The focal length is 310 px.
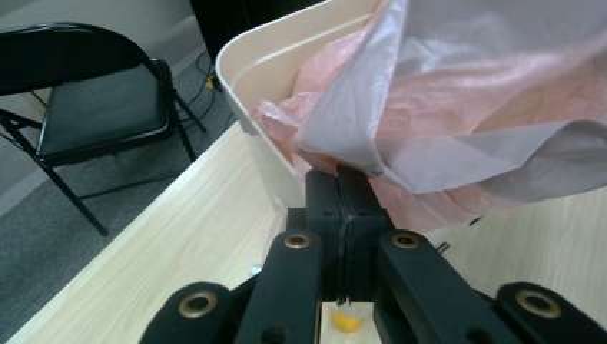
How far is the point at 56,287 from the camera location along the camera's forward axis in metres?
1.071

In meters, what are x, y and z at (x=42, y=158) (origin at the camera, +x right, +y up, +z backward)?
(-0.756, 0.038, -0.891)

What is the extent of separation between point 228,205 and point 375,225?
416 mm

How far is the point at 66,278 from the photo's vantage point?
1.084 m

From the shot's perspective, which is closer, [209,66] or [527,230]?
[527,230]

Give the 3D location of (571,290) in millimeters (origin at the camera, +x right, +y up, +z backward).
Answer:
(330, -146, -378)

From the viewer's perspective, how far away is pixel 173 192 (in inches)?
19.31

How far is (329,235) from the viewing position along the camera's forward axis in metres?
0.081

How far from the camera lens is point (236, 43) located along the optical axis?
194 mm

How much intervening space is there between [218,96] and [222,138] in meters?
1.169

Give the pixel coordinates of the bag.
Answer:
(458, 108)

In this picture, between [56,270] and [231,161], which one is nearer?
[231,161]

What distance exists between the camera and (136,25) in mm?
1483

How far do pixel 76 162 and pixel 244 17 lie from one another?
3.097ft

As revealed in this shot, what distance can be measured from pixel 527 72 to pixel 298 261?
11.5cm

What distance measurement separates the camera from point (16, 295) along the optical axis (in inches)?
41.86

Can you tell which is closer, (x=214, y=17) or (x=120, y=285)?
(x=120, y=285)

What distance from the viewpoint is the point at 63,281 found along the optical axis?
1080mm
